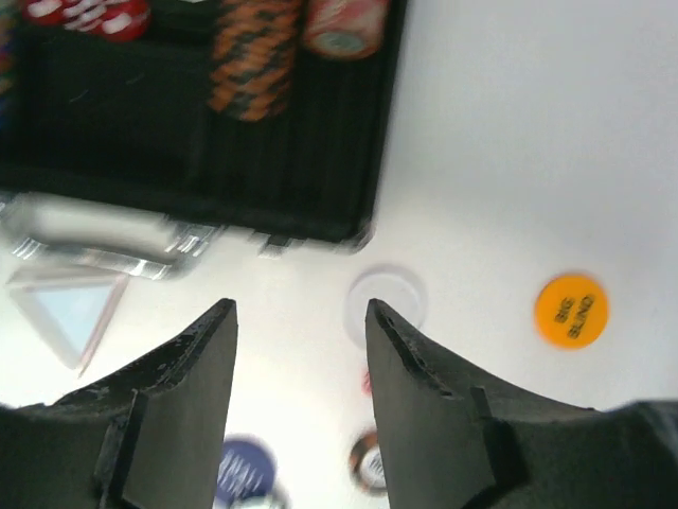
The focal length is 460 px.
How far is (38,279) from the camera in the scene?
0.259 m

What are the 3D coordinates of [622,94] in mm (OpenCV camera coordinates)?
(176, -100, 296)

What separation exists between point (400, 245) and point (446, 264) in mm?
32

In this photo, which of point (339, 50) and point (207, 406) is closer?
point (207, 406)

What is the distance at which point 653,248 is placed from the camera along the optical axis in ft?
1.017

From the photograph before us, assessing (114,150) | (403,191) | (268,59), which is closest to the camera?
(268,59)

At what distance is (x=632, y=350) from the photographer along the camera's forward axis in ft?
1.036

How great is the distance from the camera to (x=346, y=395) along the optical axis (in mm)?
293

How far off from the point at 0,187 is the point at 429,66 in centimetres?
24.8

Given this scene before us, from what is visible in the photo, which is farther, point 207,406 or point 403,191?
point 403,191

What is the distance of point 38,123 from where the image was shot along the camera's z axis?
0.788 feet

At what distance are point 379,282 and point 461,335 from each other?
6.4 centimetres

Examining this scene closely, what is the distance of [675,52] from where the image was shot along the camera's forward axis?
0.975 feet

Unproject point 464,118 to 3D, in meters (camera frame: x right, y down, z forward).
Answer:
(0.076, -0.083, 0.284)

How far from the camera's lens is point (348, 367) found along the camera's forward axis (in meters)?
0.291

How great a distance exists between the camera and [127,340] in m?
0.270

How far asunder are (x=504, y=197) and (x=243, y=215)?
6.46 inches

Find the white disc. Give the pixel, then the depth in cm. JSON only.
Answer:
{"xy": [386, 283], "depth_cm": 28.8}
